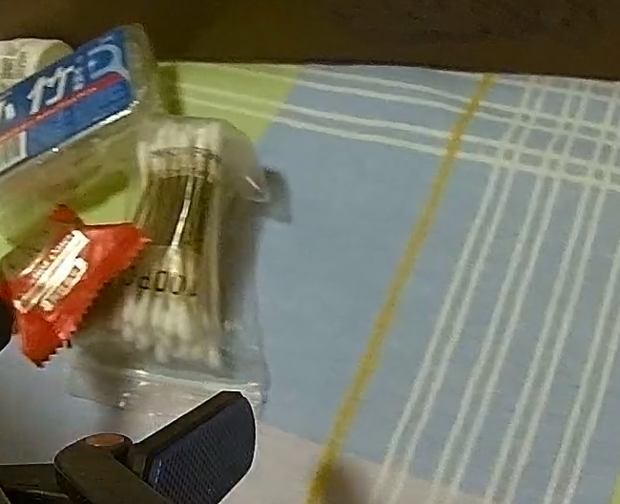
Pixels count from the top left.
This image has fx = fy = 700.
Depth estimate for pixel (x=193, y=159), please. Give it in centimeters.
22.0 centimeters
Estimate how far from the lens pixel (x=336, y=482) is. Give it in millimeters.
187 millimeters
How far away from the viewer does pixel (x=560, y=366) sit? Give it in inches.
7.2 inches
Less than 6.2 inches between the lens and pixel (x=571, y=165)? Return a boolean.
false
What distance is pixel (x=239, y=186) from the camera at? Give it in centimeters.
22.8 centimeters
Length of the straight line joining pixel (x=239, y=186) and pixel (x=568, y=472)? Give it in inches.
5.1 inches
